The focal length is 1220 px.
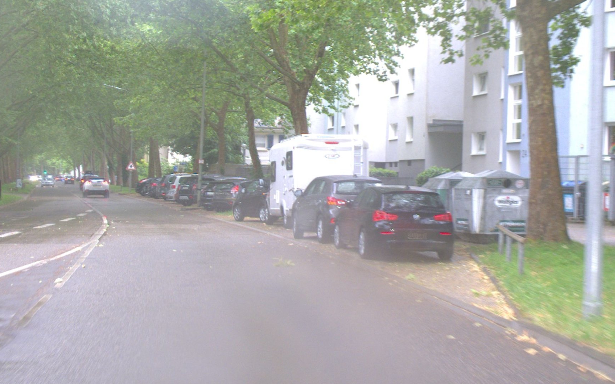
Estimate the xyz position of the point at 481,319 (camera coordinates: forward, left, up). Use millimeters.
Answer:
(12956, -1848, -1346)

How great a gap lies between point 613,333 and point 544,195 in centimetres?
1311

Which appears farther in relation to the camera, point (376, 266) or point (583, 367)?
point (376, 266)

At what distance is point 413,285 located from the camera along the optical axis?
56.9 ft

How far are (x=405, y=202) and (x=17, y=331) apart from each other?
12.2m

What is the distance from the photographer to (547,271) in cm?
1781

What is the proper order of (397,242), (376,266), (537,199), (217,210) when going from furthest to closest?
(217,210) → (537,199) → (397,242) → (376,266)

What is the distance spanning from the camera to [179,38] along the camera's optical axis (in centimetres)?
6228

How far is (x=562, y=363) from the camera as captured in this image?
32.8ft

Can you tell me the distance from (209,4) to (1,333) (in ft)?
126

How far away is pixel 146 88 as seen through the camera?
79900 mm

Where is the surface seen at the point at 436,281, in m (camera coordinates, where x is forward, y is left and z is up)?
(17.58, -1.86, -1.28)

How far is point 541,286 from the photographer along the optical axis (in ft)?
49.9

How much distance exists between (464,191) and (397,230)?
597 cm

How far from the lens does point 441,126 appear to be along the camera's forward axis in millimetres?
66659

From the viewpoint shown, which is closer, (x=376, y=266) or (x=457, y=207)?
(x=376, y=266)

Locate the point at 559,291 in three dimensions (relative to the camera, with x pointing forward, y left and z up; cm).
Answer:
(1466, -303, -118)

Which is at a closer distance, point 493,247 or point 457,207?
point 493,247

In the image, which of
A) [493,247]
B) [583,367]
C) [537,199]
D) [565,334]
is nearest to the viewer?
[583,367]

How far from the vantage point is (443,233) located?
2283cm

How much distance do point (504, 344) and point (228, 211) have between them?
120ft

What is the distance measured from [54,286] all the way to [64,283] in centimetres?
39

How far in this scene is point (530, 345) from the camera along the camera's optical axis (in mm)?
11106
